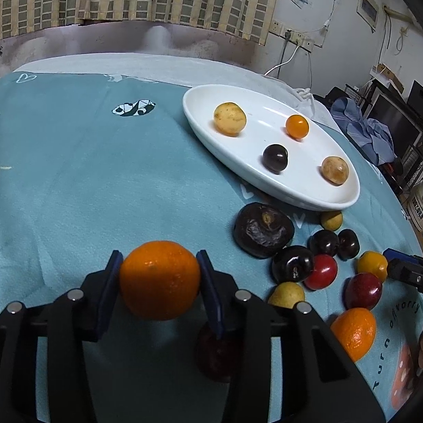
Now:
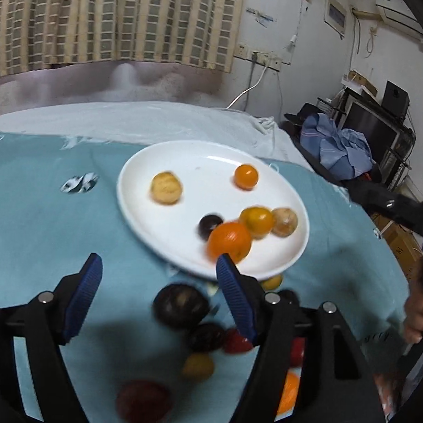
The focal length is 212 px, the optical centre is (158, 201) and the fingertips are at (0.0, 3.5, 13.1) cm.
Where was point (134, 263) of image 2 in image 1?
[209, 180]
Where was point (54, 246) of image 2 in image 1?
[110, 160]
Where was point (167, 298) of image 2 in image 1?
[251, 214]
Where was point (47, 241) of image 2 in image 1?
[101, 156]
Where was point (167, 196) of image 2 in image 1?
[233, 124]
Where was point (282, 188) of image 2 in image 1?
[331, 143]
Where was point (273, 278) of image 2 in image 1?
[335, 215]
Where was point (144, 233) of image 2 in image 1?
[220, 149]
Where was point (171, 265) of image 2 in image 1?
[247, 185]
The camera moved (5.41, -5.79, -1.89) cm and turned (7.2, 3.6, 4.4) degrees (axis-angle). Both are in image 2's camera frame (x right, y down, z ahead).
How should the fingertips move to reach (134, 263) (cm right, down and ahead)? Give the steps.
Match in image 1: (209, 180)
Lens distortion: small
With the camera's turn undone = (209, 180) rotated by (-7.2, -3.6, -4.4) degrees = (194, 204)
Shift in x = 194 - 134 = 60 px
Pixels from centre = 194 - 158 = 36 px
Depth = (focal length × move right - pixels from centre × move ahead) / shift = (212 × 5.41 - 36 × (-1.89)) / 60 = (1146.92 - (-68.04)) / 60 = 1214.96 / 60 = 20.2 cm
Right of the camera ≈ -2.3 cm
Down from the camera ≈ 6.2 cm
From the fingertips = (right, down, depth) - fingertips = (-2.3, 6.2, 20.2) - (0.0, 3.5, 13.1) = (-2.3, 2.7, 7.1) cm
Between the fingers? no
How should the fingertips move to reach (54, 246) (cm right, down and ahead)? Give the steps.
Match in image 1: (110, 160)
Lens distortion: too large to triangulate
Estimated depth ≈ 20.3 cm
Right of the camera ≈ -11.1 cm
Down from the camera ≈ 4.9 cm
From the fingertips = (right, down, depth) - fingertips = (-11.1, 4.9, 20.3) - (0.0, 3.5, 13.1) = (-11.1, 1.4, 7.2) cm
Between the fingers? no
